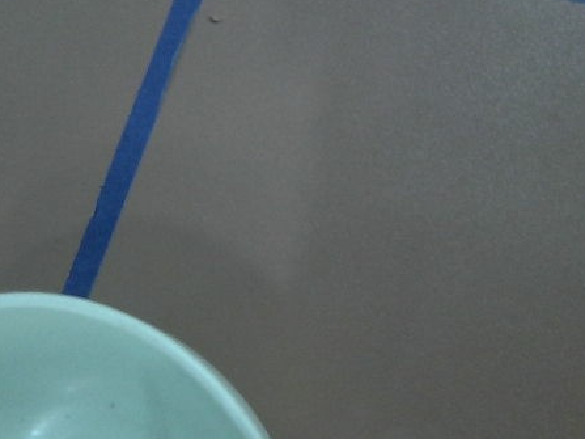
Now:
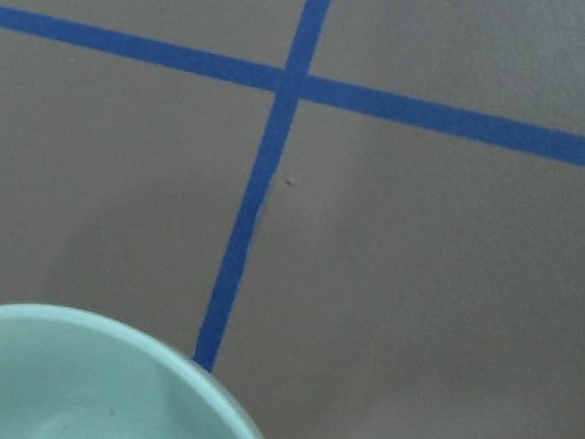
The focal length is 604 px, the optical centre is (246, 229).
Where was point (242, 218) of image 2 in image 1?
[158, 60]
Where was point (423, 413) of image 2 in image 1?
[354, 278]
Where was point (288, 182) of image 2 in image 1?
[212, 20]
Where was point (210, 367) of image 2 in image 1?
[110, 232]
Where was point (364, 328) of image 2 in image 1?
[291, 183]
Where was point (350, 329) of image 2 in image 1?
[274, 185]
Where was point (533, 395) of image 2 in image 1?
[480, 255]
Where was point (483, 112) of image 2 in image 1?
out of view
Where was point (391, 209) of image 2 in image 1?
[329, 47]
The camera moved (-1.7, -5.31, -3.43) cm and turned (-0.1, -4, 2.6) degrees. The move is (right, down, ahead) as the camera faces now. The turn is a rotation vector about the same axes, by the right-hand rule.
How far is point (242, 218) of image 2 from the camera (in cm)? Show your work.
In image 1: (158, 60)
Lens distortion: small
Corrected for the turn = (158, 60) rotated by (0.1, 4, -2.6) degrees = (193, 63)
Parallax in y = 63 - 218 = -155 px
Pixels from centre = 63 - 229 = -166 px
Depth = (focal length * move down - pixels from centre * move ahead) / parallax = (604 * (-5.31) - (-166) * (-3.43)) / (-155) = (-3207.24 - 569.38) / (-155) = -3776.62 / (-155) = 24.4 cm
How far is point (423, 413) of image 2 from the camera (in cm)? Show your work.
In image 1: (354, 278)
Lens distortion: small
Corrected for the turn = (354, 278) rotated by (0.1, 4, -2.6) degrees = (400, 272)
Parallax in y = 272 - 413 = -141 px
Pixels from centre = 272 - 229 = 43 px
Depth = (focal length * move down - pixels from centre * move ahead) / parallax = (604 * (-5.31) - 43 * (-3.43)) / (-141) = (-3207.24 - (-147.49)) / (-141) = -3059.75 / (-141) = 21.7 cm
